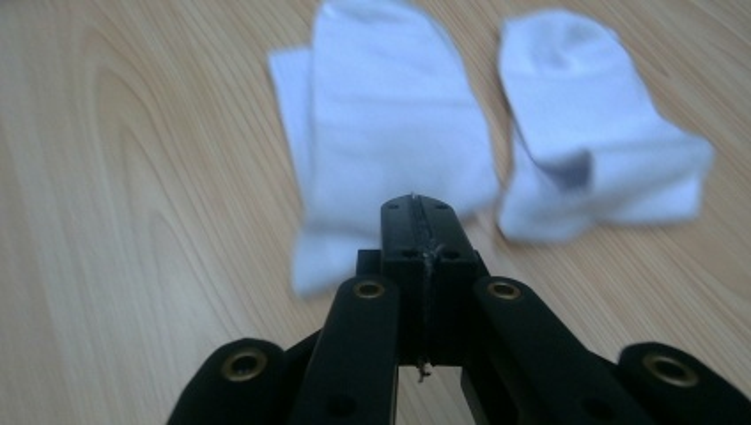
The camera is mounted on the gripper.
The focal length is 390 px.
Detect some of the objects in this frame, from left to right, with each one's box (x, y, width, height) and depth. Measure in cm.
1. white sock: [269, 0, 230, 296], 19.1 cm
2. white sock: [498, 9, 216, 234], 19.3 cm

